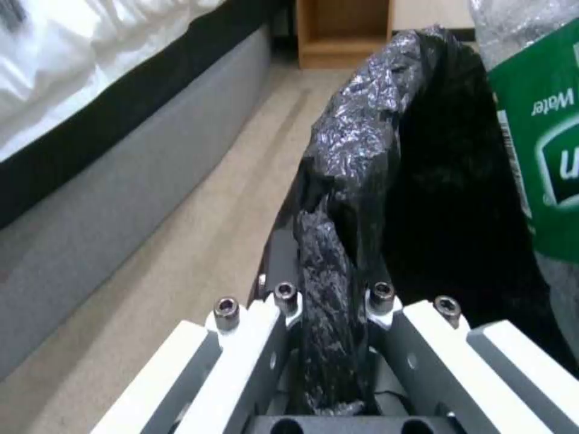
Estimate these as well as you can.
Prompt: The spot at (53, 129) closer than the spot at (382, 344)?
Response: no

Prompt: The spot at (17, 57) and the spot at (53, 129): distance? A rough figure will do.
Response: 11 centimeters

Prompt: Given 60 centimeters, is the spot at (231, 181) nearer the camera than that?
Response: no

